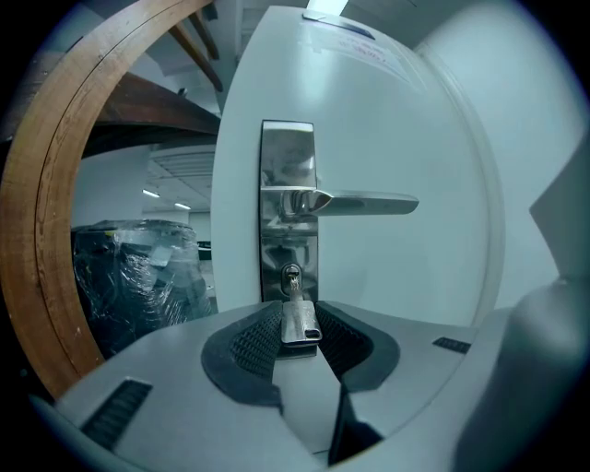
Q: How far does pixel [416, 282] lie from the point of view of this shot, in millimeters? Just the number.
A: 186
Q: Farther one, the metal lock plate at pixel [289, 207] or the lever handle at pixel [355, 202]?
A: metal lock plate
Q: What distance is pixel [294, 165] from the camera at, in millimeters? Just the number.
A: 148
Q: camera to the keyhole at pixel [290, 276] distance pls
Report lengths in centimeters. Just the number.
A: 14.3
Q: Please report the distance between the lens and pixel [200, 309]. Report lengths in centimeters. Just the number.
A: 71.7
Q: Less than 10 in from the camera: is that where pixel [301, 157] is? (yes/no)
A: Yes.
